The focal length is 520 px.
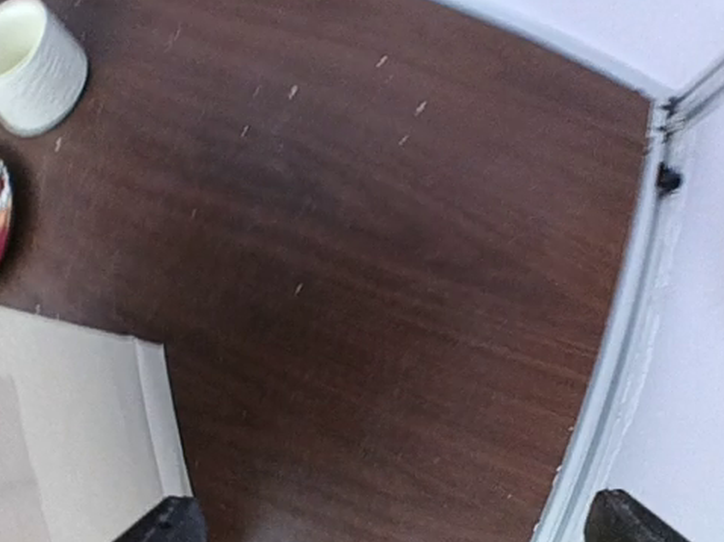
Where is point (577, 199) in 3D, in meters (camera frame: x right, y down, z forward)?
(0.190, -0.063, 0.423)

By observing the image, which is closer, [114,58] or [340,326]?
[340,326]

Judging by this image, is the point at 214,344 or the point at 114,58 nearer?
the point at 214,344

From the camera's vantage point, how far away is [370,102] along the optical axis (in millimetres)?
432

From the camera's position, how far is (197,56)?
43.5 centimetres

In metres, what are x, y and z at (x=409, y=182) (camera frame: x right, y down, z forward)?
(0.039, -0.073, 0.418)

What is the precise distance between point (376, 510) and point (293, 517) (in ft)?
0.21

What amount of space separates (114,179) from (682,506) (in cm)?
51.7

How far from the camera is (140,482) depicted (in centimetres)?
26.7

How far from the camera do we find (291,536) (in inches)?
13.96

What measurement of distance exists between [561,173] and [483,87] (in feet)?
0.35

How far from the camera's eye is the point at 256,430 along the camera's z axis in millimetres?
371

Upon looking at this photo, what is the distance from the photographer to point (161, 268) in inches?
15.46

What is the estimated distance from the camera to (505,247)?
41.0 cm

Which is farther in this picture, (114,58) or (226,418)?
(114,58)

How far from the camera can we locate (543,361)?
392 mm

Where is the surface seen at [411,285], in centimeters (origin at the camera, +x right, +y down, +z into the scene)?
(3.8, 1.1, 40.0)

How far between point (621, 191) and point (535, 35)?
0.18 metres

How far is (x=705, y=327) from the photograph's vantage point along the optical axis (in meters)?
0.35

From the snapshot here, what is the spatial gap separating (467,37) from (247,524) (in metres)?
0.47

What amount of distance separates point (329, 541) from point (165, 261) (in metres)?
0.25
